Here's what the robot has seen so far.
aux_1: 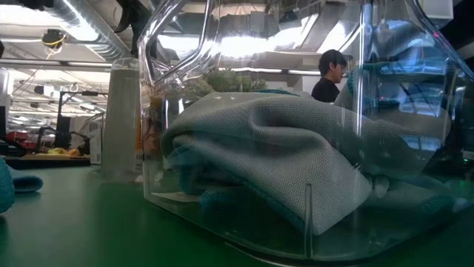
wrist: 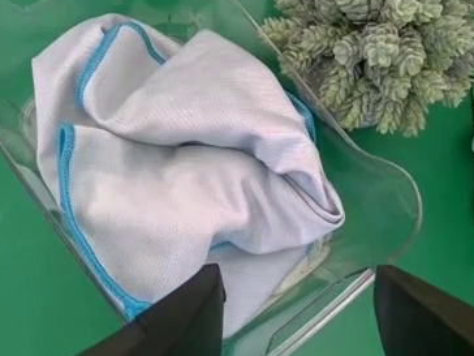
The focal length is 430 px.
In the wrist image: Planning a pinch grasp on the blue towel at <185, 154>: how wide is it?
14.7 cm
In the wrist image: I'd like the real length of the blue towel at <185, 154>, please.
21.6 cm
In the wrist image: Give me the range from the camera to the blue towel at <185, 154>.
26.7 cm
